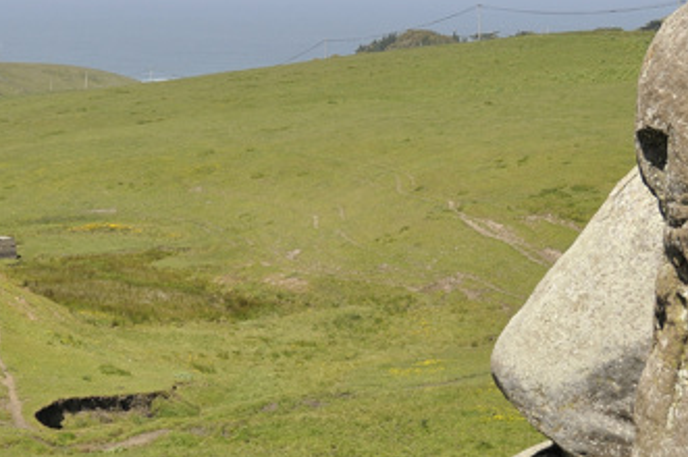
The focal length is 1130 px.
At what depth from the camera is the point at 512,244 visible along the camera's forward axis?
76.5 m

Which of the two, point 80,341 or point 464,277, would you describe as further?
point 464,277

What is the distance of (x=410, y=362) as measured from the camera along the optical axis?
5527 cm

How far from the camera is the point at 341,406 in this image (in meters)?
48.0

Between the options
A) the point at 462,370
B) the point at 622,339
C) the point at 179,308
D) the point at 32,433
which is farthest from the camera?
the point at 179,308

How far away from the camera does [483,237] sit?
78084 millimetres

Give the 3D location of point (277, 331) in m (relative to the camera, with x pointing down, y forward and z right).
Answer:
(5.64, 62.63, -3.73)

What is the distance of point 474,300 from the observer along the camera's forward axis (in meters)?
67.6

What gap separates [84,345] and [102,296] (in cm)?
1166

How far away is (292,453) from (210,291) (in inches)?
1160

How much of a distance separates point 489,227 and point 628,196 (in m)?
57.3

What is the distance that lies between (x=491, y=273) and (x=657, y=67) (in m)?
56.4

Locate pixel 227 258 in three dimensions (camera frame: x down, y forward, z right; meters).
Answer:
(2.09, 78.83, -8.19)

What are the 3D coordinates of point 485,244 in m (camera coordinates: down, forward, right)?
(0.99, 76.85, 9.35)

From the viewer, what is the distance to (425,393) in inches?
1911

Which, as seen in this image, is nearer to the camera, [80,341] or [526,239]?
[80,341]

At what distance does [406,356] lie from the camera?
186ft

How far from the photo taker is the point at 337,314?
2568 inches

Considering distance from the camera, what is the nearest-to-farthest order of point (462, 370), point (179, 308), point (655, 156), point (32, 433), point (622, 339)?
point (655, 156)
point (622, 339)
point (32, 433)
point (462, 370)
point (179, 308)

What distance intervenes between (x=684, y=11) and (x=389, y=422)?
1240 inches

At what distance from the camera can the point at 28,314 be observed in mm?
57010

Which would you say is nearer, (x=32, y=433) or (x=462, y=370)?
(x=32, y=433)

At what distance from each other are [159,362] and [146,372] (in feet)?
8.79
